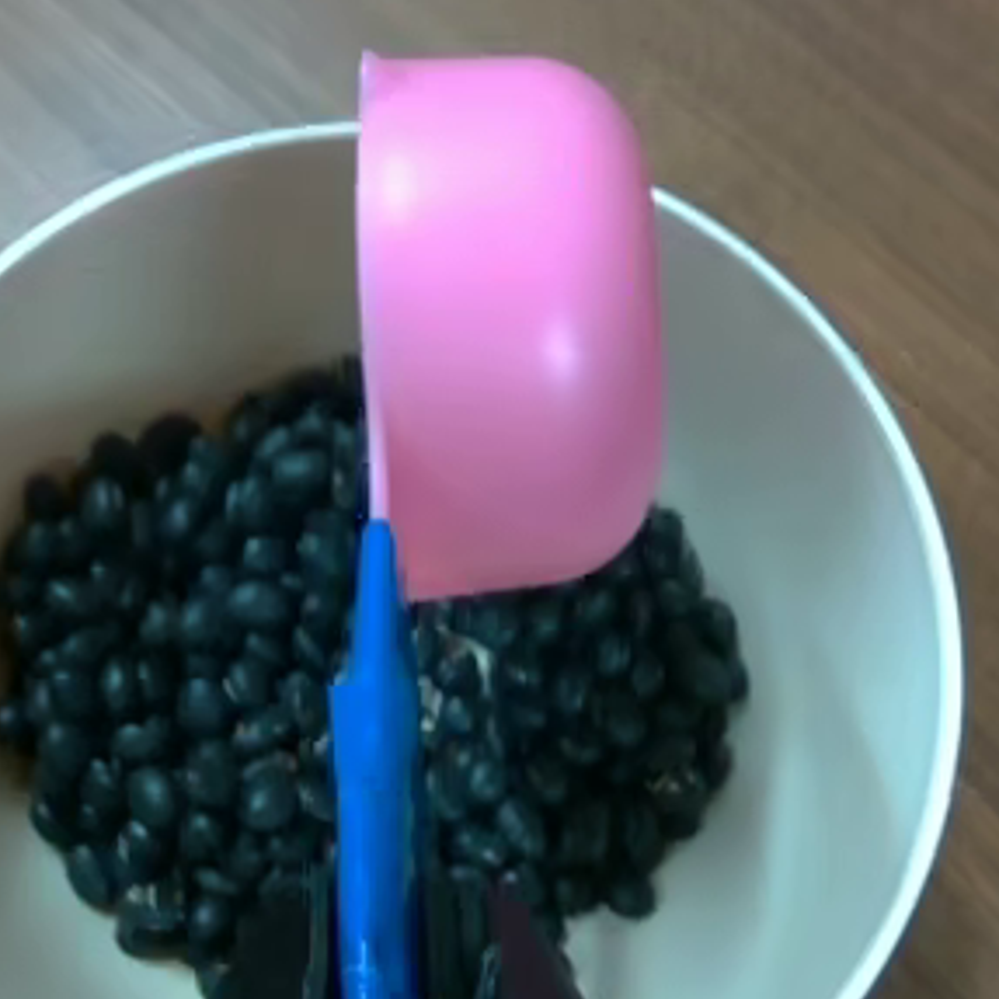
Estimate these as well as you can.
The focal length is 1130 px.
Prompt: Planning a pinch grasp on the pink scoop at (506, 238): how wide is it in millimetres?
Response: 34

Prompt: How long is the pink scoop at (506, 238) please in millimetres?
Response: 66

Prompt: Next, the distance between the bowl at (175, 290) and the pink scoop at (506, 238). Answer in millimetres.
Response: 100

Prompt: farther from camera: the pink scoop at (506, 238) or the bowl at (175, 290)?
Response: bowl

